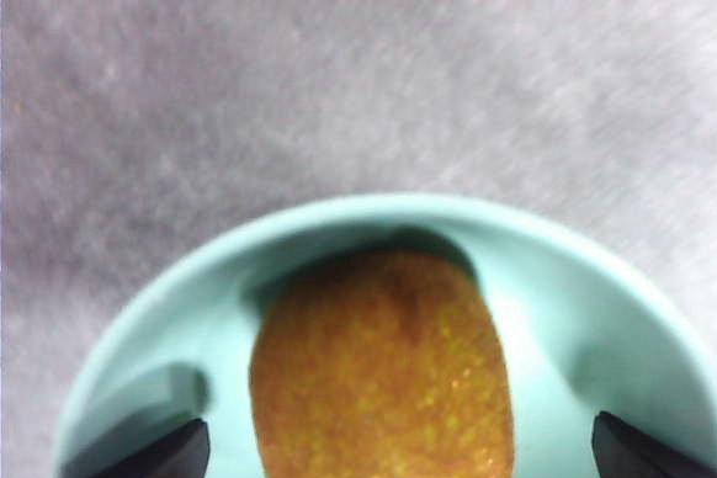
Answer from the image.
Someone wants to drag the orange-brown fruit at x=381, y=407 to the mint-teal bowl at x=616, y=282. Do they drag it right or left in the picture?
right
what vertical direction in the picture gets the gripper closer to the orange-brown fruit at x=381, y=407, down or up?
up
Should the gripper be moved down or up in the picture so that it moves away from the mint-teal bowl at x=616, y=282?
down
